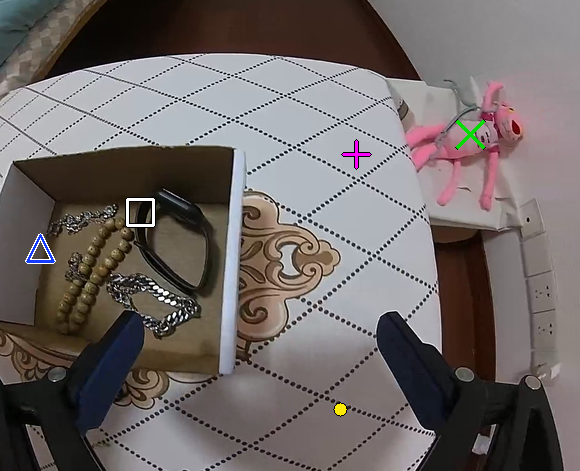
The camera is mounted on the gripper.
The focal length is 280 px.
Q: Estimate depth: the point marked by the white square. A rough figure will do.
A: 180 millimetres.
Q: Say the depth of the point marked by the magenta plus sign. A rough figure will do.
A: 251 millimetres.
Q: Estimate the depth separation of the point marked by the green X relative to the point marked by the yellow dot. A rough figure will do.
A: 375 millimetres.
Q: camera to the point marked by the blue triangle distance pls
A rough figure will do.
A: 168 millimetres.
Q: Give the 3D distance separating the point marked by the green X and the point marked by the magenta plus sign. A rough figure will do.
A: 513 millimetres.
